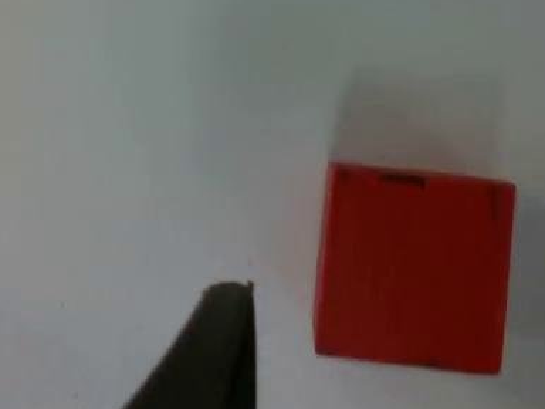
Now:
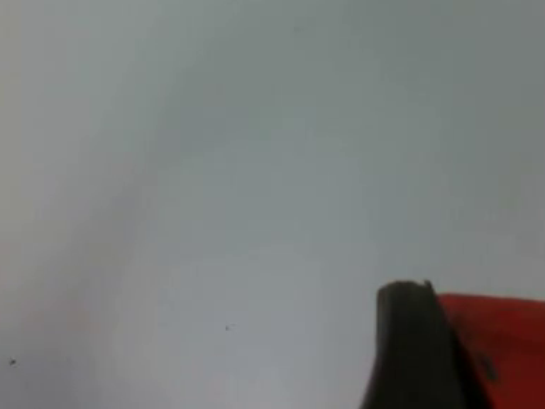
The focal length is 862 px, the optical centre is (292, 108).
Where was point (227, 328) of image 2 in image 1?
[251, 257]
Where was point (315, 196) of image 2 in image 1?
[353, 95]
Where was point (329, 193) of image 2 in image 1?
[371, 91]
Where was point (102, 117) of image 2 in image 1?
[87, 5]
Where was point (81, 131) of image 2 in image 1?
[62, 24]
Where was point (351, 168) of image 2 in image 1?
[397, 59]
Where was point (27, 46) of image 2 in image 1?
out of view
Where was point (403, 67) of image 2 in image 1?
out of view
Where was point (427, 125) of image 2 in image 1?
[493, 2]
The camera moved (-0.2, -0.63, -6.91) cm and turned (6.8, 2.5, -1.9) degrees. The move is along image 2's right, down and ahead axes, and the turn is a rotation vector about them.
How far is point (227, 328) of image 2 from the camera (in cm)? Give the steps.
In image 1: (251, 257)
Lens distortion: small
Without the rotation = (251, 257) rotated by (-6.8, -2.5, 1.9) degrees = (205, 364)
Disparity in y = 364 - 328 = 36 px
Pixels from centre = 364 - 108 = 256 px
Depth = (focal length · move down - pixels from centre · move ahead) / disparity = (862 · (-0.63) - 256 · (-6.91)) / 36 = (-543.06 - (-1768.96)) / 36 = 1225.9 / 36 = 34.1 cm
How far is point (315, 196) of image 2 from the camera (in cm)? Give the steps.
In image 1: (353, 95)
Lens distortion: small
Without the rotation = (353, 95) rotated by (-6.8, -2.5, 1.9) degrees = (314, 199)
Disparity in y = 199 - 196 = 3 px, too small to triangulate
Depth by eye ≈ 35.4 cm
